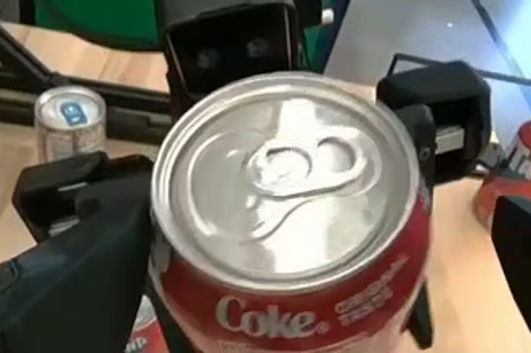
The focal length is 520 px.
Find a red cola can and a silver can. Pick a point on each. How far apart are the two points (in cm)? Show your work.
Red cola can: pixel (292, 196), depth ≈ 10.5 cm
Silver can: pixel (68, 106), depth ≈ 40.6 cm
Difference in the image plane ≈ 17.5 cm
Depth difference = 40.6 - 10.5 = 30.1 cm
Distance = √(difference in the image plane² + depth difference²) = √(17.5² + 30.1²) = 34.8 cm
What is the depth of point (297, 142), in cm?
11.3
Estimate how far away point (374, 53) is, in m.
2.509
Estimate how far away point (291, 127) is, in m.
0.115
